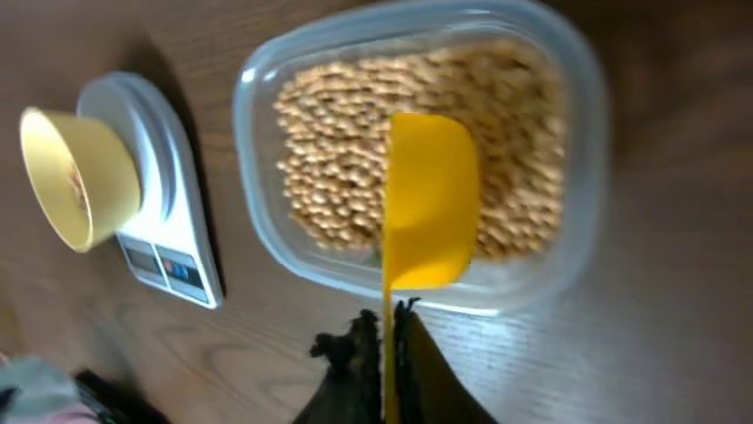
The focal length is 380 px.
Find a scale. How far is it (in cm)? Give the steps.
Location: (162, 239)
Opposite edges: (115, 72), (187, 300)
Span in pixels = √((187 − 115)² + (300 − 72)²) = 239 px
Physical span ≈ 22.5 cm
Distance from the camera = focal length × physical span ÷ span in pixels = 380 × 22.5 ÷ 239 = 35.8 cm
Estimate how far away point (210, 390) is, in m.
0.456
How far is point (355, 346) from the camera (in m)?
0.081
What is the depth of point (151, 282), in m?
0.427
